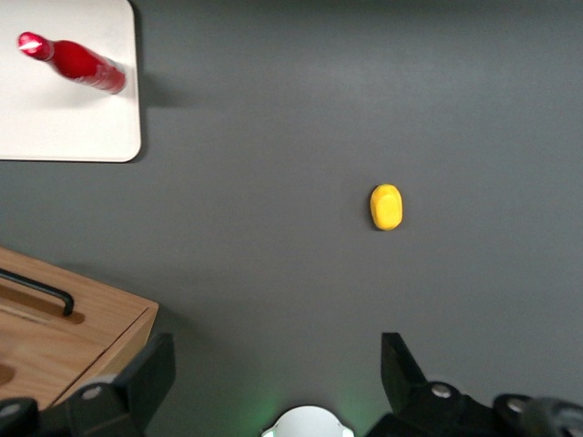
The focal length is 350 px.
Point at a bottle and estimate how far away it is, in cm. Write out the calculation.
Location: (71, 59)
Edges: (64, 76), (79, 45)
Span in pixels = sqrt((79 - 64)^2 + (76 - 45)^2) = 34 px
Actual span: about 4.8 cm
Depth = focal length * actual span / span in pixels = 350 * 4.8 / 34 = 49.4 cm
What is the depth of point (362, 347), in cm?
69.0
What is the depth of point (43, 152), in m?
0.599
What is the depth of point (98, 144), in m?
0.599
